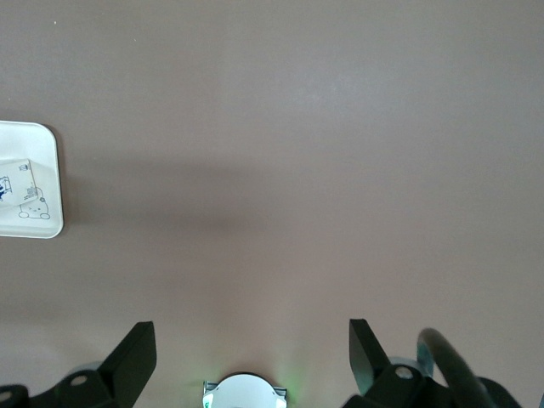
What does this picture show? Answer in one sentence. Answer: It shows a mostly bare, greyish-beige surface with a white tray at the left edge and black and white mechanical parts along the bottom.
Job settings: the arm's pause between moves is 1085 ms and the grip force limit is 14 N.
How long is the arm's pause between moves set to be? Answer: The pause between moves is set to 1085 ms.
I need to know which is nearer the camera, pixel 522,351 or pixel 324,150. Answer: Pixel 324,150, I think.
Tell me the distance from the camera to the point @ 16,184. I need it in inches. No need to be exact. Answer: Somewhere near 22 inches.
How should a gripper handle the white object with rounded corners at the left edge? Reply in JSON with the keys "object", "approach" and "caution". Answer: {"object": "white tray", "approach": "move the camera left to see all of it, then grip it by the rim", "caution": "keep it level so the item on it doesn't slide off"}
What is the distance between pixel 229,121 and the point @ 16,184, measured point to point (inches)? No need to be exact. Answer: I get 15 inches.
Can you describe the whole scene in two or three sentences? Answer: A plain greyish-beige surface fills most of the view, with soft shadows and faint reflections on it. At the left edge, a white tray with rounded corners is partly in view, with a small white item with blue markings on it. Black mechanical parts reach in from the bottom corners, with a rounded white part between them.
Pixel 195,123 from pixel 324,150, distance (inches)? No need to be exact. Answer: Around 9 inches, point to point.
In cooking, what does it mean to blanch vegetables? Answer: It means boiling them briefly and then cooling them quickly in ice water.
